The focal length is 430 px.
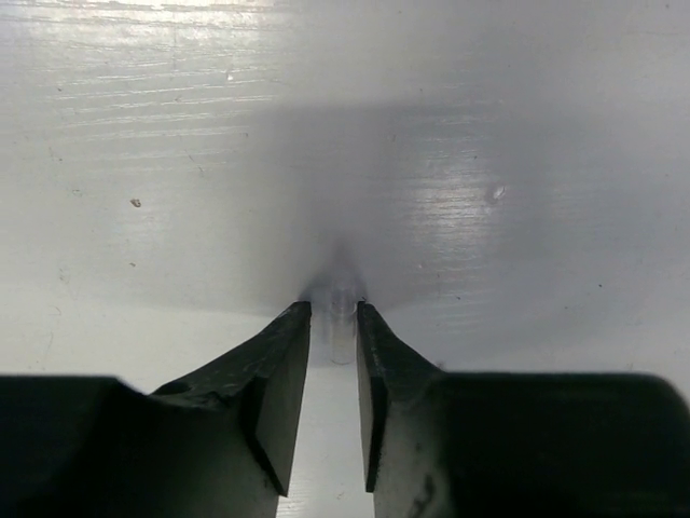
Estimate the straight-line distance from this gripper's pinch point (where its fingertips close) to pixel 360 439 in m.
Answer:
0.054

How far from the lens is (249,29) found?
0.084 metres

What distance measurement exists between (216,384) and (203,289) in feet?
0.170

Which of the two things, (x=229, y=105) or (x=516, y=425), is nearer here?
(x=516, y=425)

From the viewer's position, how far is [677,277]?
116mm

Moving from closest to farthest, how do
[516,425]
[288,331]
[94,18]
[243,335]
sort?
1. [516,425]
2. [94,18]
3. [288,331]
4. [243,335]

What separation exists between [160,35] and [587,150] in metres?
0.095

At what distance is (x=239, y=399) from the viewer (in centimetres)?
7.3

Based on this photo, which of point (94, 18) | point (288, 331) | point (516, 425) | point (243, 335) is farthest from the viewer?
point (243, 335)

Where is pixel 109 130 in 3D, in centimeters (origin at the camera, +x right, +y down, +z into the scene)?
(-5.4, -3.0, 9.5)

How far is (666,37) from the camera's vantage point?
3.34 inches

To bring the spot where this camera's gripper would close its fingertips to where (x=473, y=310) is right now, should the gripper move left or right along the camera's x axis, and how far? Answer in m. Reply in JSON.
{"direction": "right", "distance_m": 0.044}

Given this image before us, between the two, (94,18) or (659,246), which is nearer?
(94,18)

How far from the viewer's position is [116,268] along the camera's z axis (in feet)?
0.387

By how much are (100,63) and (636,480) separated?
0.108 metres

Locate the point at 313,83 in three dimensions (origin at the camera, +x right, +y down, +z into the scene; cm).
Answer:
(-0.7, -3.7, 8.8)

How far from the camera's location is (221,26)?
0.083 m

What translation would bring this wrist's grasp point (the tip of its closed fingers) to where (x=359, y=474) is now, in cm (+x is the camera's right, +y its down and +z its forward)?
(1.2, 7.2, 2.8)

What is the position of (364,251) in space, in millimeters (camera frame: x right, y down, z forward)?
(5, -3, 112)

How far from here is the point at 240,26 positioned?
8.3 cm

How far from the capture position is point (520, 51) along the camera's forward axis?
8.6 centimetres

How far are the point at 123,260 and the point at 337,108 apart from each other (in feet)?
0.239

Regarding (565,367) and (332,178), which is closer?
(332,178)

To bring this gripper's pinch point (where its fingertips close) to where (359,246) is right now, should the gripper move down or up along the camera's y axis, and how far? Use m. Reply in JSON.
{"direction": "up", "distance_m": 0.021}

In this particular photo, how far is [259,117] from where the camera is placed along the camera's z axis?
92 mm

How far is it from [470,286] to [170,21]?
0.095m

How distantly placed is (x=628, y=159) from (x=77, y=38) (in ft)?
0.398
